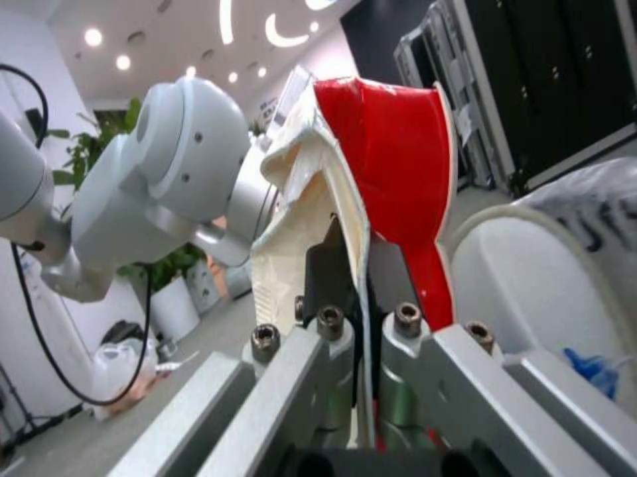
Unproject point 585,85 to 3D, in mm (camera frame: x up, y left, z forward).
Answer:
(406, -963, 1151)

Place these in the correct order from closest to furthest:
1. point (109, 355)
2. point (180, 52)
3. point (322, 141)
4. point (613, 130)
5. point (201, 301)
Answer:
point (322, 141)
point (613, 130)
point (109, 355)
point (201, 301)
point (180, 52)

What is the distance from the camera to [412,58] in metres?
1.70

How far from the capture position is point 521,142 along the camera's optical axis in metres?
1.24

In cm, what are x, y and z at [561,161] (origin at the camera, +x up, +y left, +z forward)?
(21.3, -92.2, 121.3)

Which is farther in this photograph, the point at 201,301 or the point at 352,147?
the point at 201,301

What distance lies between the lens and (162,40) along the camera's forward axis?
13.783 feet

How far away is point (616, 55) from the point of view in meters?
1.11

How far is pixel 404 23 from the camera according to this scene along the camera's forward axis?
16.671 ft

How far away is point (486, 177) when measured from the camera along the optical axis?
1499mm

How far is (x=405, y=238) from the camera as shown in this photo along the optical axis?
0.15 meters

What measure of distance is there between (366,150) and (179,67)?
5430 millimetres

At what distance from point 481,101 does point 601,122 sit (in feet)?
1.33

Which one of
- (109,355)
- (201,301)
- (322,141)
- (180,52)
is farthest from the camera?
(180,52)

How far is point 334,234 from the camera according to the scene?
0.13 meters

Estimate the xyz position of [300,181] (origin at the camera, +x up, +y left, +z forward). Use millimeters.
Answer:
(18, 8, 142)

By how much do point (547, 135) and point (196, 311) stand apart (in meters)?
2.93

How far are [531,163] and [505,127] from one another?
0.15m

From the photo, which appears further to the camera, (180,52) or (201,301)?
(180,52)

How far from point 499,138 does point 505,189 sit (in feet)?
0.62

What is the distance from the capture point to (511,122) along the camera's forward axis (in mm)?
1234

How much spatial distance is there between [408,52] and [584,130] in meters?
0.85
